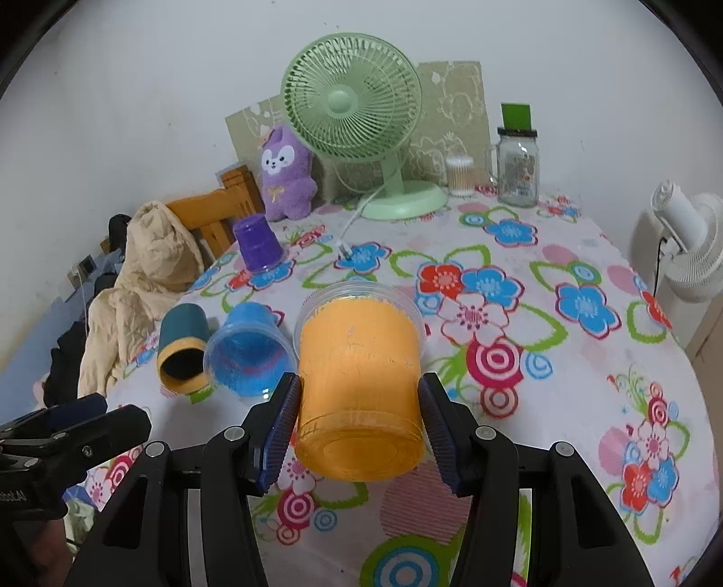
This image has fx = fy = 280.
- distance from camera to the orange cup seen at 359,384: 10.0 cm
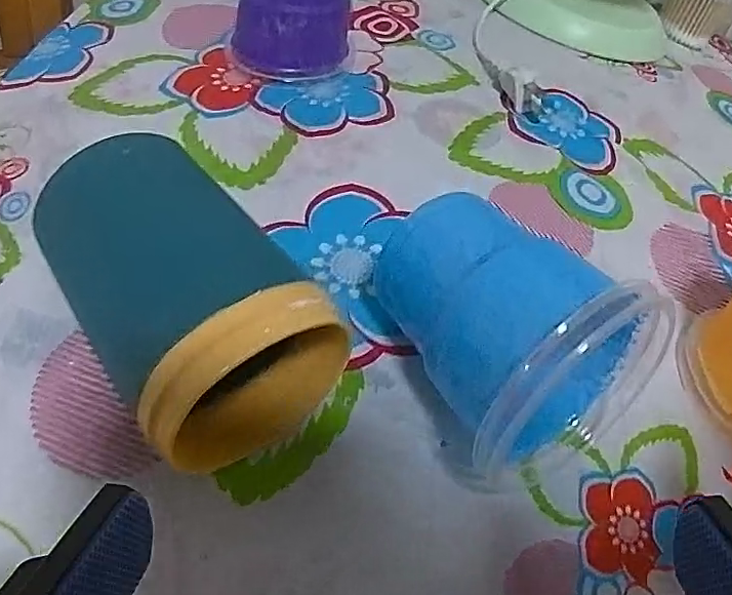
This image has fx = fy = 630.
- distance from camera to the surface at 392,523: 18.3 cm
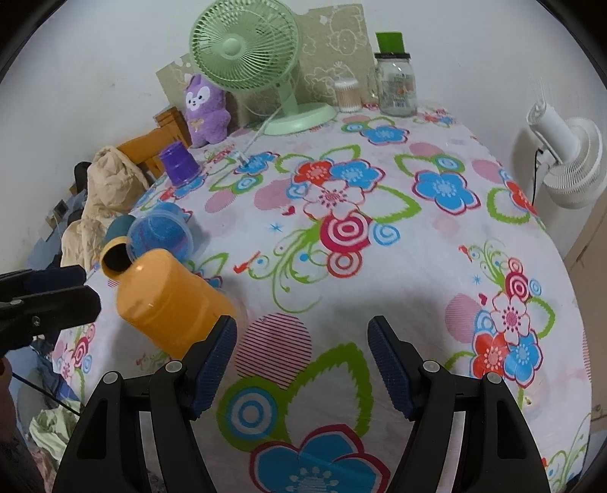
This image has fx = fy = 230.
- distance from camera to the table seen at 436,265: 16.3 cm
